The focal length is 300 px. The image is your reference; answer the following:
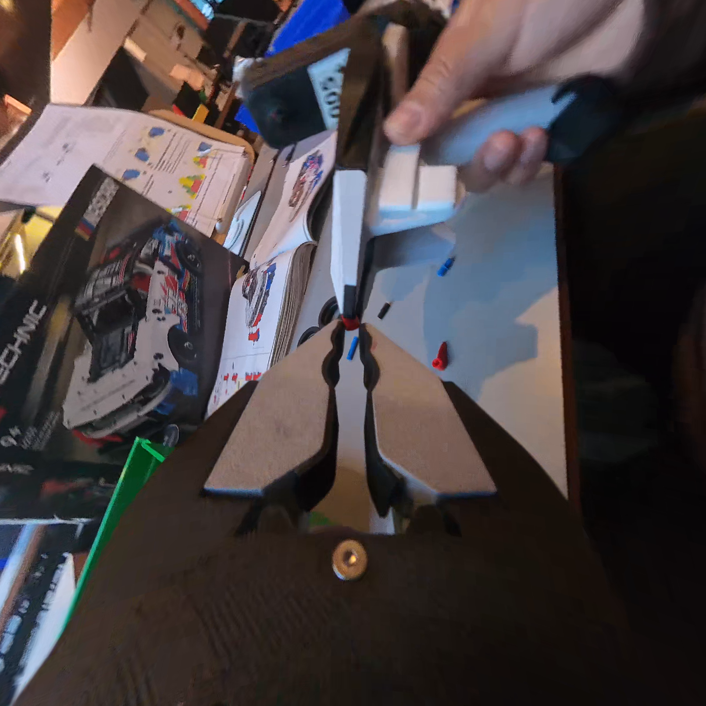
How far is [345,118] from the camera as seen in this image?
0.423 ft

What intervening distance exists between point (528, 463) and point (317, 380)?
0.200 feet

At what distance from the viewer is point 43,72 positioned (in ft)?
13.674

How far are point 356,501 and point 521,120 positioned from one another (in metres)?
0.260

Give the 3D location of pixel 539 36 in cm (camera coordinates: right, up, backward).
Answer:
(7.8, 13.3, -12.4)

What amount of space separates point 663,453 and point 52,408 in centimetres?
62.4

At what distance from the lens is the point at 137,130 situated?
62.7 cm

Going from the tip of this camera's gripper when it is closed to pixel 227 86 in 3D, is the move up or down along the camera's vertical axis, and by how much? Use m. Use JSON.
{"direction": "up", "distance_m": 3.299}

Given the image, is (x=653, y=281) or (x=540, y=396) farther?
(x=653, y=281)

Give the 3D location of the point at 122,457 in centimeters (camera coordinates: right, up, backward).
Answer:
(-32.5, -14.7, -41.7)

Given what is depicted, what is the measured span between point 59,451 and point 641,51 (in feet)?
1.984

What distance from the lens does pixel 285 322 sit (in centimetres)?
38.3

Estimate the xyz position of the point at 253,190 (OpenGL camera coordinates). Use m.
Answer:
(-0.270, 0.444, -0.808)

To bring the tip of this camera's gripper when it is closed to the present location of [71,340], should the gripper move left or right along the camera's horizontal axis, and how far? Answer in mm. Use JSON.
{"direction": "left", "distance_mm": 370}

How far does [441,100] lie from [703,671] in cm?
32.7

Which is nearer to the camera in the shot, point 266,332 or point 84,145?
point 266,332

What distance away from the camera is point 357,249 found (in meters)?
0.133

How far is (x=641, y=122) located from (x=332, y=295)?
0.322m

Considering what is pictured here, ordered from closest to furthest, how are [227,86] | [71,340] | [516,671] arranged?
[516,671] → [71,340] → [227,86]

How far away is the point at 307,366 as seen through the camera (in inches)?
3.99

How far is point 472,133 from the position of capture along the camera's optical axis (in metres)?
0.152

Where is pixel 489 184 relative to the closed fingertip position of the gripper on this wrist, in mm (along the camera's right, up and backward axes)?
(77, 79, -13)

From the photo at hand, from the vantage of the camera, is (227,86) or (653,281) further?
(227,86)

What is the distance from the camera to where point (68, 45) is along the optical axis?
14.410 feet

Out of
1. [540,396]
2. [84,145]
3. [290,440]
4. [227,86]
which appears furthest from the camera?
[227,86]

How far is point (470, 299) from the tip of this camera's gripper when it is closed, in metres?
0.115

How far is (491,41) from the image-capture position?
0.409 ft
